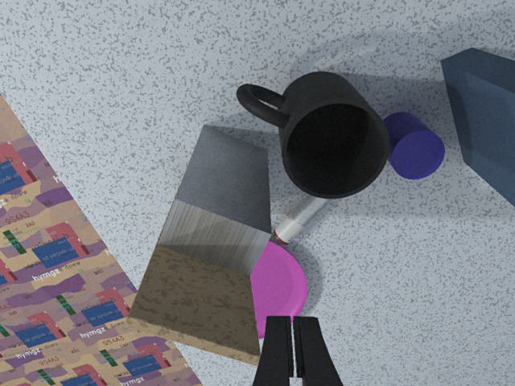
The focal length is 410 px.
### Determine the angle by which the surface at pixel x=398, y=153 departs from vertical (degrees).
90 degrees

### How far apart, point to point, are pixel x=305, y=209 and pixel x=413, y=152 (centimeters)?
10.3 cm

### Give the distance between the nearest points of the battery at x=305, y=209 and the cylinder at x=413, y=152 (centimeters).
5.2 cm

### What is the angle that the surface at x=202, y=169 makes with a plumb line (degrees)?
0 degrees

